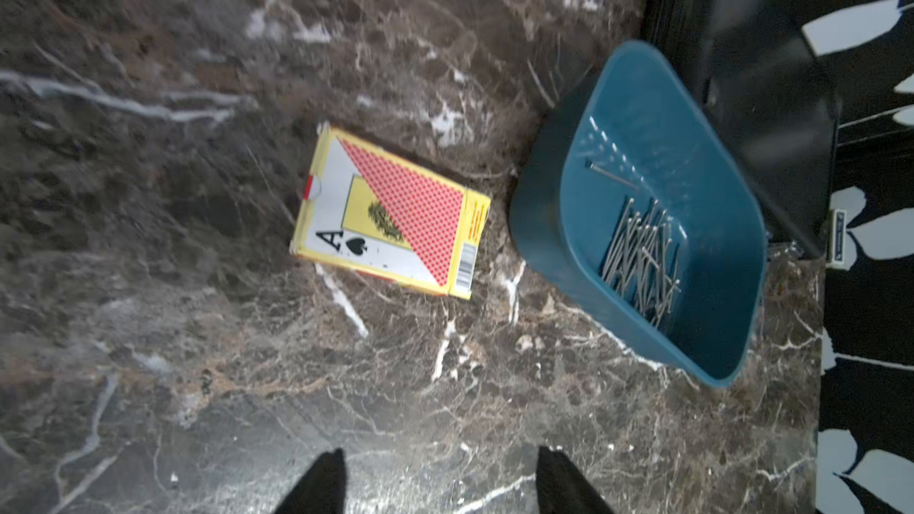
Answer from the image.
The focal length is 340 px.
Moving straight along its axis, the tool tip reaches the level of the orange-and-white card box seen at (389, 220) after 4.8 in.
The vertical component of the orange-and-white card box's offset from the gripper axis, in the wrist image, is 1.1 in up.
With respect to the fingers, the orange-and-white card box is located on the left.
